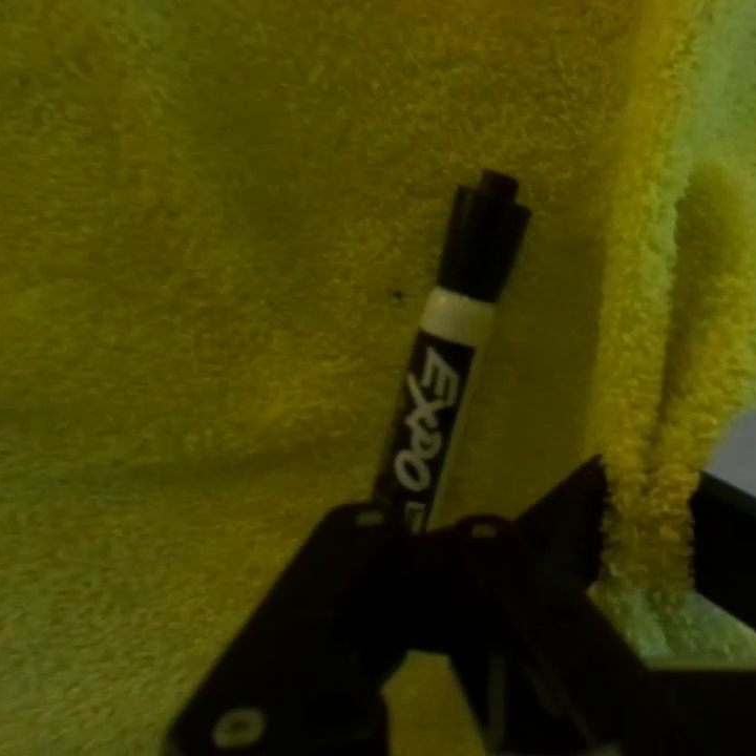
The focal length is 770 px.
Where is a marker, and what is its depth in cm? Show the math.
Pixel: (487, 224)
Edges: (416, 340), (478, 359)
Size in pixels = sqrt((478 - 416)**2 + (359 - 340)**2) = 65 px
Physical size ~ 1.5 cm
Distance from the camera = focal length * physical size / size in pixels = 770 * 1.5 / 65 = 17.8 cm
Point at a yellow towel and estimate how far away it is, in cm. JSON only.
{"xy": [132, 180], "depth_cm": 18.1}
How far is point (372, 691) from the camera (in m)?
0.10
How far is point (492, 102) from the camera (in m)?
0.18
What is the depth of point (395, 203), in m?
0.18
